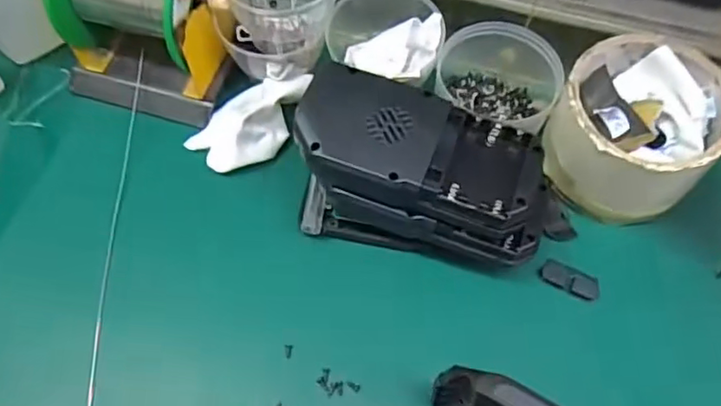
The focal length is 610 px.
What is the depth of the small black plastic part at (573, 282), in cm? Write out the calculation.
Edges: (540, 267), (599, 295)
True size ≈ 3.3 cm
Apparent size = √((599 - 540)² + (295 - 267)²) = 65 px
Distance from the camera = focal length × true size / apparent size = 610 × 3.3 / 65 = 31.0 cm
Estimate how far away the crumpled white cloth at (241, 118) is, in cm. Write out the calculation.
Edges: (211, 169), (312, 74)
True size ≈ 7.7 cm
Apparent size = √((312 - 211)² + (169 - 74)²) = 139 px
Distance from the camera = focal length × true size / apparent size = 610 × 7.7 / 139 = 33.8 cm
